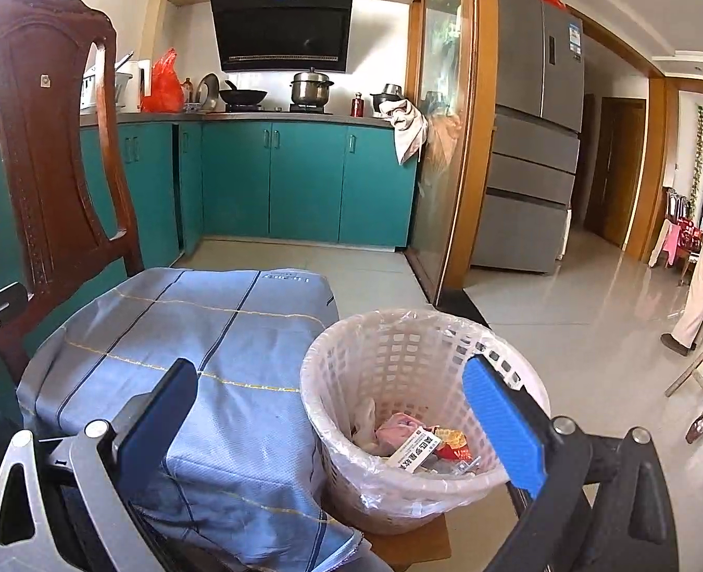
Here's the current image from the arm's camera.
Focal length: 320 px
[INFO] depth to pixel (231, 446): 27 cm
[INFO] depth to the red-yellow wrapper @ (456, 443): 40 cm
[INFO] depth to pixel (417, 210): 178 cm
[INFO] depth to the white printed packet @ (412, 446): 38 cm
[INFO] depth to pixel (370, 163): 171 cm
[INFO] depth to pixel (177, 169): 131 cm
